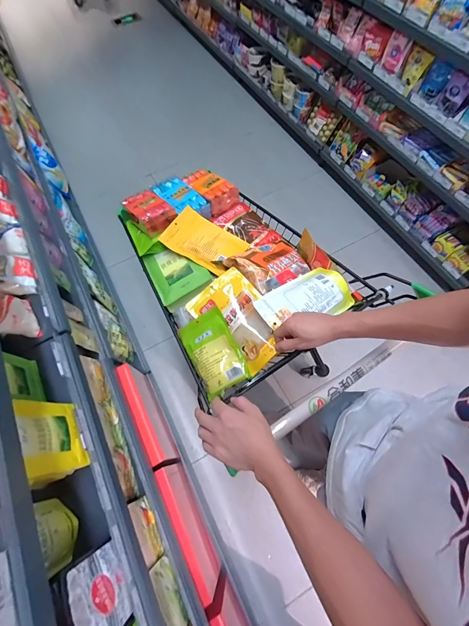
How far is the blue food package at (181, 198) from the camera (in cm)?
90.9
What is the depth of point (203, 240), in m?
0.794
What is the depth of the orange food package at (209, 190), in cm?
93.0
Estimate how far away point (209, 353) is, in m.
0.648
